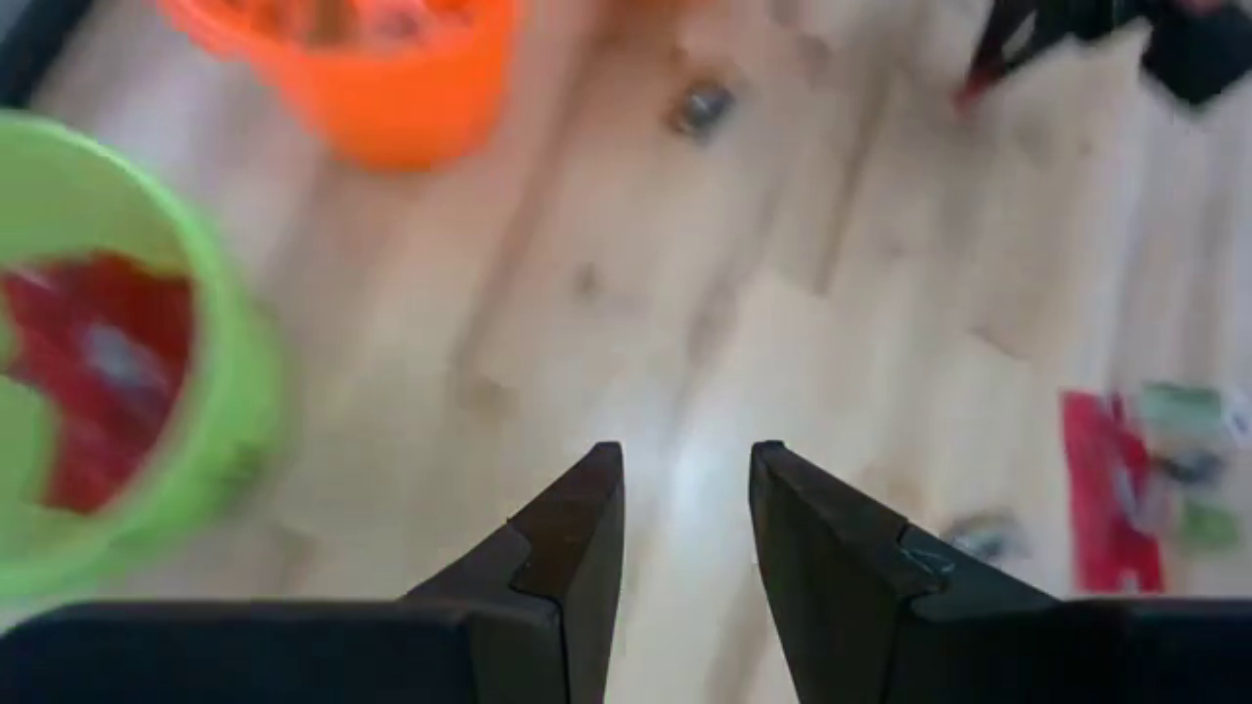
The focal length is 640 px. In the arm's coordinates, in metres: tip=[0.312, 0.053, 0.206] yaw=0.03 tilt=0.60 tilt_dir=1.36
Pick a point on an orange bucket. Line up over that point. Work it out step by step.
Orange bucket: pixel (398, 94)
Going straight down, the gripper lands at: (586, 494)
Offset right in the picture ≈ -0.084 m
Offset up in the picture ≈ 0.151 m
Picture right, in the arm's axes = (cos(yaw), sin(yaw)) = (cos(0.03), sin(0.03)) = (1.000, 0.030)
Picture up, in the arm's axes = (-sin(yaw), cos(yaw)) = (-0.030, 1.000)
Move = offset right × picture right + offset up × picture up = -0.084 × (1.000, 0.030) + 0.151 × (-0.030, 1.000) = (-0.089, 0.148) m
Target = tip + move = (0.312, 0.053) + (-0.089, 0.148) = (0.223, 0.201) m
Length of the move = √((-0.089)² + 0.148²) = 0.173 m
Lined up before the move (within 0.02 m)? 0.173 ≥ 0.02, so no
